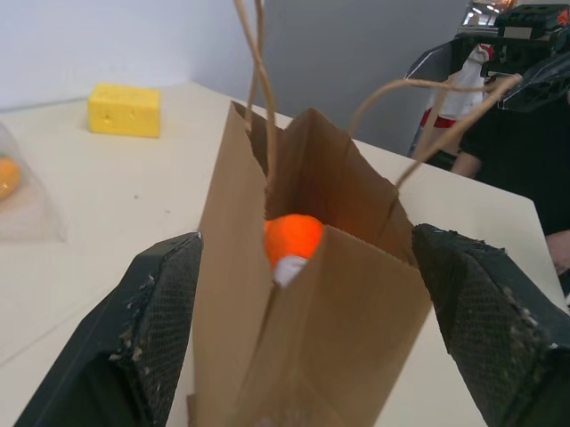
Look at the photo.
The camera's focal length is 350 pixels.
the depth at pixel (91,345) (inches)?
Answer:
Measured from the camera, pixel (91,345) is 2.2 inches away.
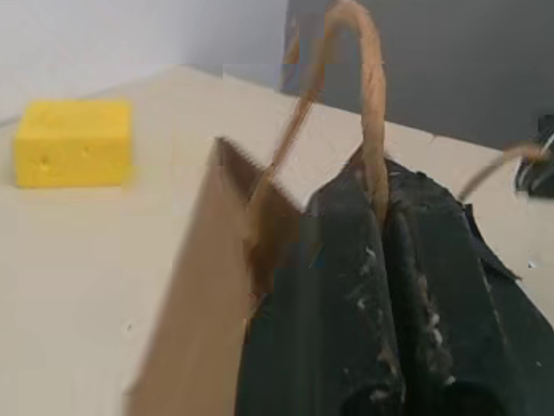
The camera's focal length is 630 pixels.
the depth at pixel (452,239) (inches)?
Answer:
Measured from the camera, pixel (452,239) is 2.8 inches away.
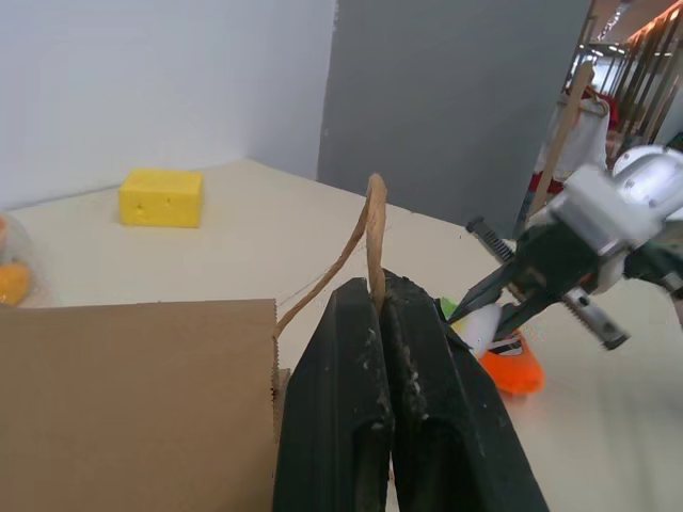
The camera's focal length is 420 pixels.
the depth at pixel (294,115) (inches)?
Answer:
Measured from the camera, pixel (294,115) is 35.1 inches away.
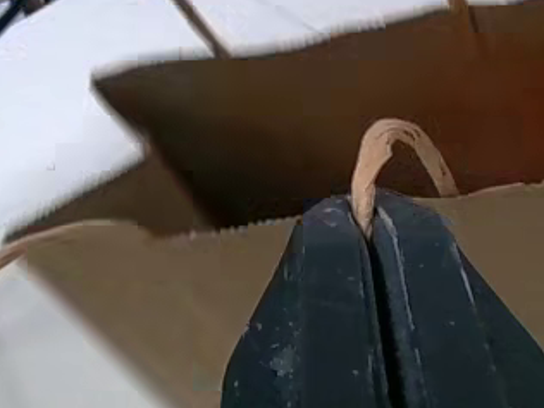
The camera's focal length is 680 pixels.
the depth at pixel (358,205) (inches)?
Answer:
Measured from the camera, pixel (358,205) is 3.5 inches away.
